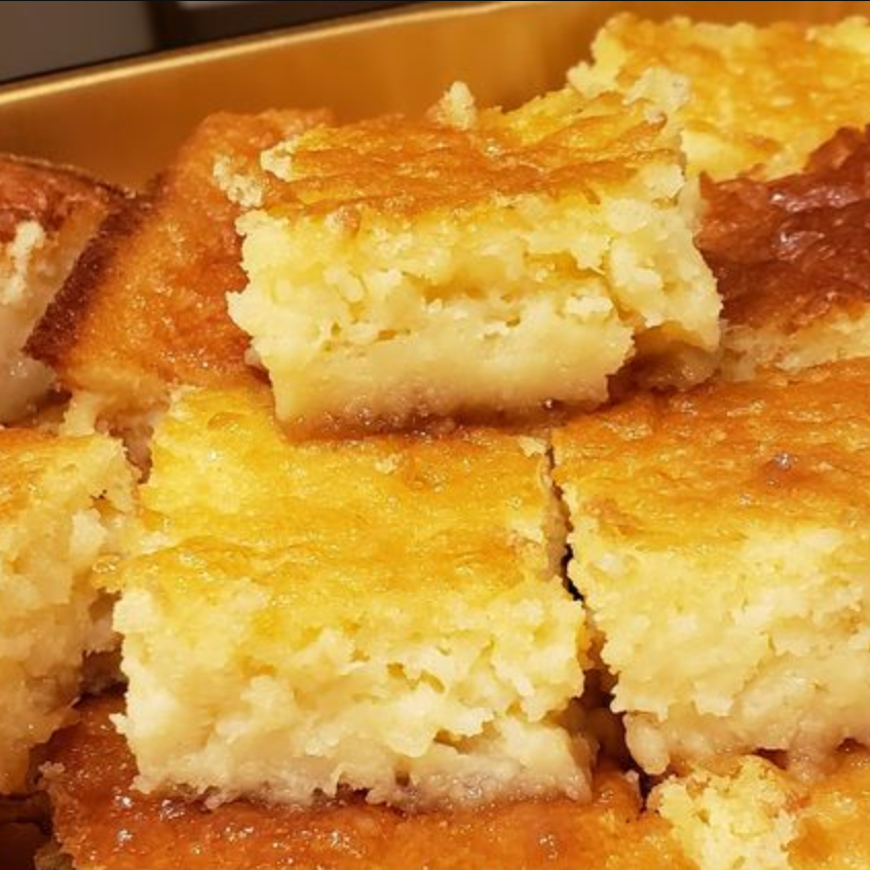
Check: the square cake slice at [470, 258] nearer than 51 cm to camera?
yes
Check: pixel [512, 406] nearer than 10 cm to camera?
no
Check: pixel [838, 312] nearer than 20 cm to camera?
no
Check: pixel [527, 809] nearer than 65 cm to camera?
yes
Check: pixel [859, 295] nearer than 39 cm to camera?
yes
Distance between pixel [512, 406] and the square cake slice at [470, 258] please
Best guess: 21 mm.
